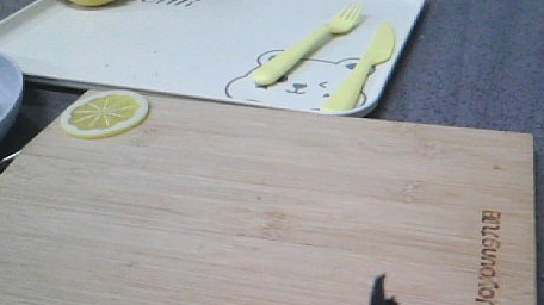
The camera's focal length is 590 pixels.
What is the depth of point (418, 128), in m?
0.40
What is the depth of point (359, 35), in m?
0.54
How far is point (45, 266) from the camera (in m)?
0.30
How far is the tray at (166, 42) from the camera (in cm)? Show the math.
Physical size ≈ 37.0 cm
Opposite edges: (8, 16), (401, 51)
Apparent size = √((401 − 8)² + (51 − 16)²) = 395 px
Distance from the camera = focal length × physical size / apparent size = 590 × 37.0 / 395 = 55.3 cm
